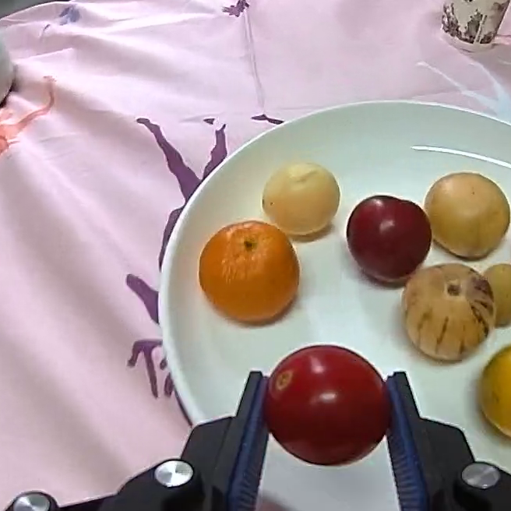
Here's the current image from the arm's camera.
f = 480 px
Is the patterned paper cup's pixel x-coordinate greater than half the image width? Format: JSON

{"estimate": "yes"}

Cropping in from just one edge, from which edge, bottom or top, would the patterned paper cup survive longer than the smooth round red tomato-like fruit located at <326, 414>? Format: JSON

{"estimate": "bottom"}

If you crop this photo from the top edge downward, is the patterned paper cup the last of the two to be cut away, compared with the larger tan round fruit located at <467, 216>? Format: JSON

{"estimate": "no"}

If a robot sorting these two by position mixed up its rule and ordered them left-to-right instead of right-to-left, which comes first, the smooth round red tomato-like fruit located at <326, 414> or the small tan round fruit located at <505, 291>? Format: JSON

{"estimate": "the smooth round red tomato-like fruit"}

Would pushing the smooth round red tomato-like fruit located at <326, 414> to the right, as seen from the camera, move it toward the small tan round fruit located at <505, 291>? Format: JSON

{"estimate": "yes"}

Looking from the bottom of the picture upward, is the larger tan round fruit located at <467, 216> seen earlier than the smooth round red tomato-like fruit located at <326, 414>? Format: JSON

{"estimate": "no"}

